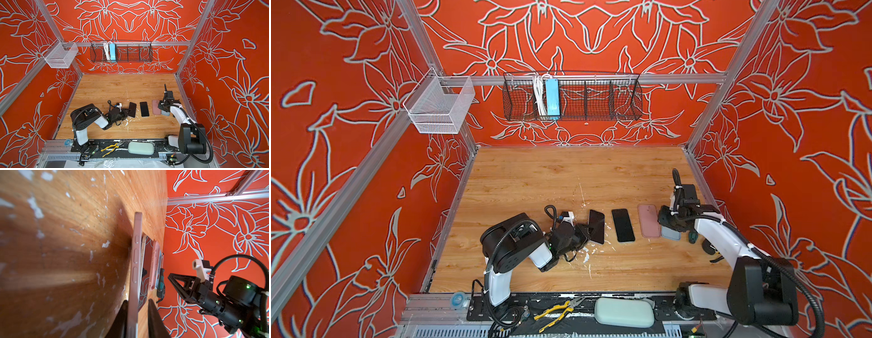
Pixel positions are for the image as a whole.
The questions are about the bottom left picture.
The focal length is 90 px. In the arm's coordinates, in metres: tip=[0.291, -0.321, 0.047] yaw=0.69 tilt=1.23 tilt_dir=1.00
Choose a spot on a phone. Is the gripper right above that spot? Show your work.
Phone: pixel (136, 257)
Where the gripper would land: (108, 298)
Offset right in the image ≈ -0.003 m
Offset up in the image ≈ 0.047 m
Image right, in the arm's axes = (cos(yaw), sin(yaw)) = (cos(0.69), sin(0.69)) = (0.771, 0.637)
Image up, in the arm's axes = (-sin(yaw), cos(yaw)) = (-0.637, 0.771)
Move = offset right × image right + offset up × image up = -0.003 × (0.771, 0.637) + 0.047 × (-0.637, 0.771) = (-0.032, 0.034) m
Target = tip + move = (0.291, -0.321) + (-0.032, 0.034) = (0.259, -0.287) m
Length of the move = √((-0.032)² + 0.034²) = 0.047 m
Lined up (within 0.02 m)? 0.047 ≥ 0.02, so no
